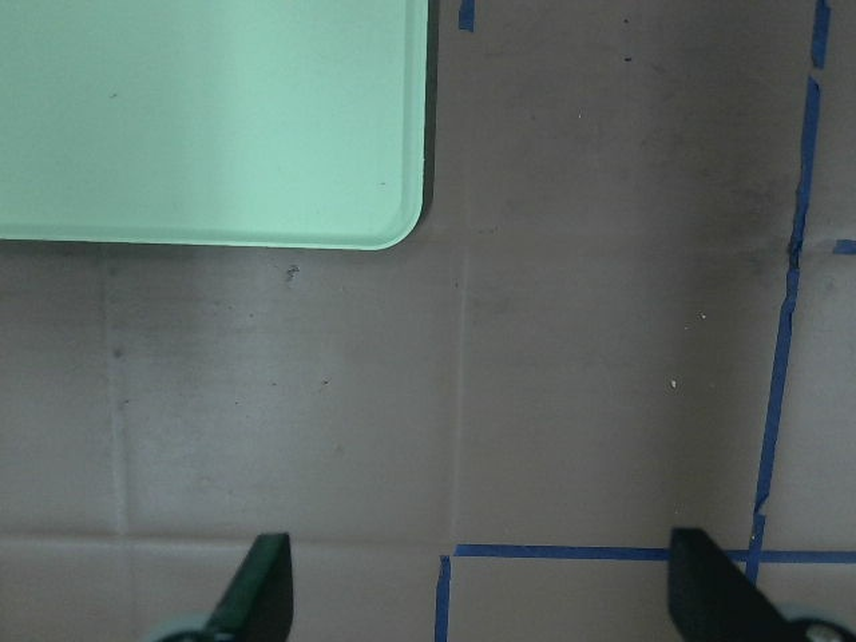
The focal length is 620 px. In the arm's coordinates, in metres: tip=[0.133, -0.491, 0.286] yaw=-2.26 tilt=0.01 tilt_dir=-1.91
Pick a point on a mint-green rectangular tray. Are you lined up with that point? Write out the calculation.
Mint-green rectangular tray: pixel (202, 121)
Spot straight below the gripper: (446, 357)
Gap right in the image: about -0.160 m
Gap up in the image: about 0.167 m
Image right, in the arm's axes = (cos(yaw), sin(yaw)) = (cos(-2.26), sin(-2.26)) = (-0.636, -0.772)
Image up, in the arm's axes = (-sin(yaw), cos(yaw)) = (0.772, -0.636)
Move = gap right * image right + gap up * image up = -0.160 * (-0.636, -0.772) + 0.167 * (0.772, -0.636) = (0.231, 0.017) m
New position = tip + move = (0.133, -0.491) + (0.231, 0.017) = (0.364, -0.474) m
Distance to move = sqrt(0.231^2 + 0.017^2) = 0.232 m
Lined up (within 0.02 m)? 0.232 >= 0.02, so no
